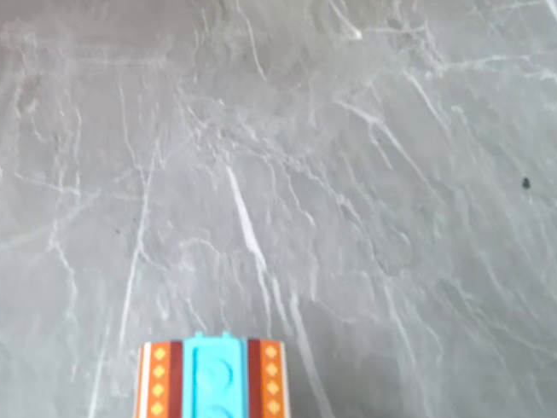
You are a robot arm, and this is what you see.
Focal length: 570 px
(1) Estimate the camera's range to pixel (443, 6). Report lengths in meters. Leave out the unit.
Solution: 0.203
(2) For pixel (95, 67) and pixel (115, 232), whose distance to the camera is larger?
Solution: pixel (95, 67)
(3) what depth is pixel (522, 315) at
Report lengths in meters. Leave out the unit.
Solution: 0.150
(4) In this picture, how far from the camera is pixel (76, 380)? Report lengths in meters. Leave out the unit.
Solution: 0.139
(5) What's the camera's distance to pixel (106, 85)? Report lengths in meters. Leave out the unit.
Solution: 0.185
